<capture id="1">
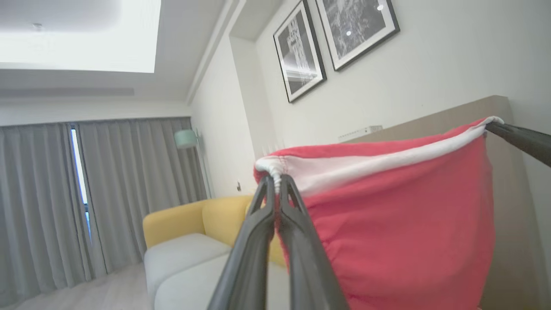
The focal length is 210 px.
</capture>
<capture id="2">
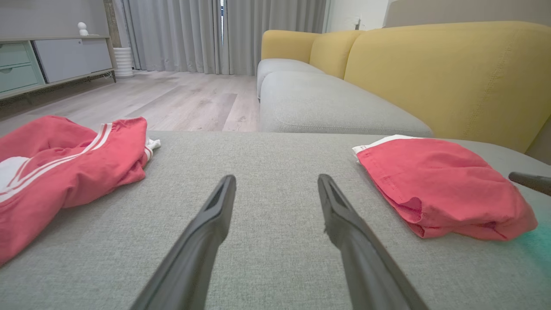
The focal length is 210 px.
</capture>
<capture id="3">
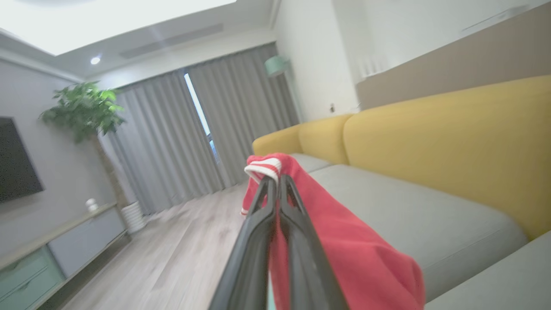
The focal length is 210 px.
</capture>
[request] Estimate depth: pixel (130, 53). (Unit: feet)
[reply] I'd say 10 ft.
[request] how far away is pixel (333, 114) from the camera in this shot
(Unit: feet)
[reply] I'd estimate 8 ft.
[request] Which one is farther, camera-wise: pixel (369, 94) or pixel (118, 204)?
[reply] pixel (118, 204)
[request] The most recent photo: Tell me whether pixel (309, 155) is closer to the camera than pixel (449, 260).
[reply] No.
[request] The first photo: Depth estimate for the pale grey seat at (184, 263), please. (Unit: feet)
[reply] It's roughly 4 ft from the lens.
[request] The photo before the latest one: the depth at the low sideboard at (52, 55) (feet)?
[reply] The camera is 5 ft from the low sideboard at (52, 55).
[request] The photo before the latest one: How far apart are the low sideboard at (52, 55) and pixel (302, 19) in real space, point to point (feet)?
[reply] Close to 10 ft.
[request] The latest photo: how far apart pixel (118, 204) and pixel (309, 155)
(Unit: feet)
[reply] Estimated: 8 ft.
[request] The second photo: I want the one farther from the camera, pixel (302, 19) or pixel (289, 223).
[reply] I'd go with pixel (302, 19).
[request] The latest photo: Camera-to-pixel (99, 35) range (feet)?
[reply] Maybe 8 ft.
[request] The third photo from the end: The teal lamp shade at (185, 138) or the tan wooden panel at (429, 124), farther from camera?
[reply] The teal lamp shade sits farther back.
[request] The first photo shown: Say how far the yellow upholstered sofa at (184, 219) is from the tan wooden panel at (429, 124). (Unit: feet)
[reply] Approximately 8 ft.
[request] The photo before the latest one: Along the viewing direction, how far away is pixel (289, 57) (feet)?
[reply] It's about 9 ft away.
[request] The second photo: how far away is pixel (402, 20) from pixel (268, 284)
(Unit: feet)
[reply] My estimate is 6 ft.
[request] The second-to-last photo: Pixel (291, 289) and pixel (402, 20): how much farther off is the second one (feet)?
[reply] Around 4 ft, I think.
